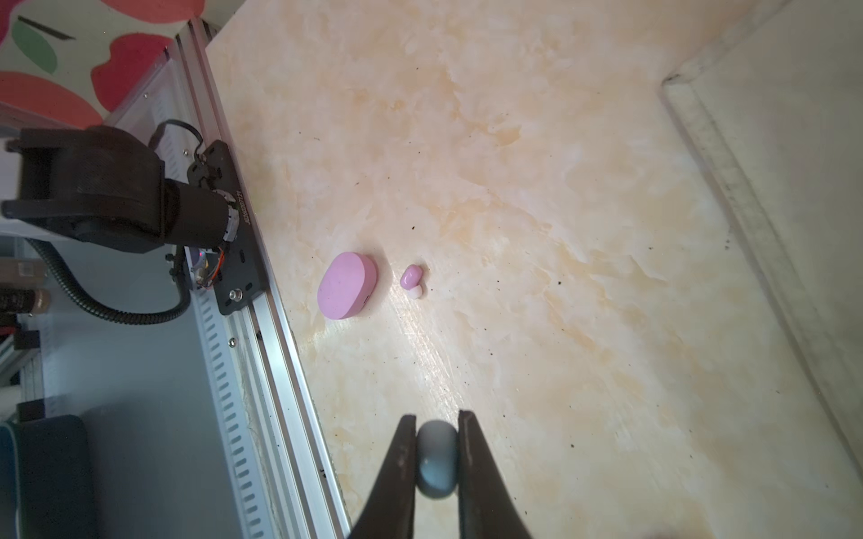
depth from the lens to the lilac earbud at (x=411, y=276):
10 inches
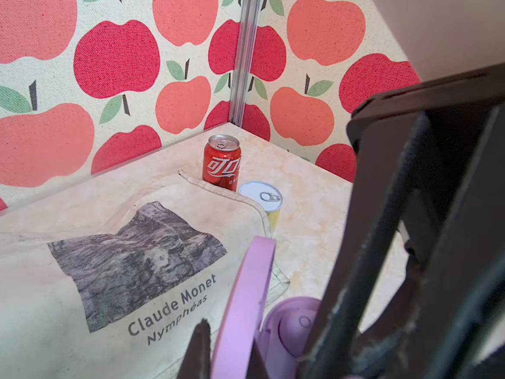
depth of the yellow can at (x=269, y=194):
19 inches
